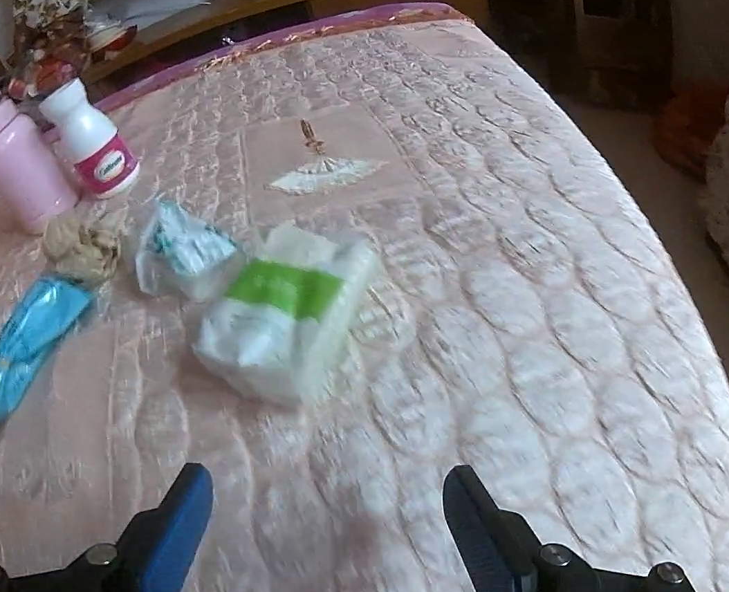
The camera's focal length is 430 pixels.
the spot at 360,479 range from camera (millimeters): 144
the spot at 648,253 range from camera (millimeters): 185
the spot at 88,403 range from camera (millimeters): 185
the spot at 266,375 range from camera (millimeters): 157
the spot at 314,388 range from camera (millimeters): 161
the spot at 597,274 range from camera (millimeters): 182
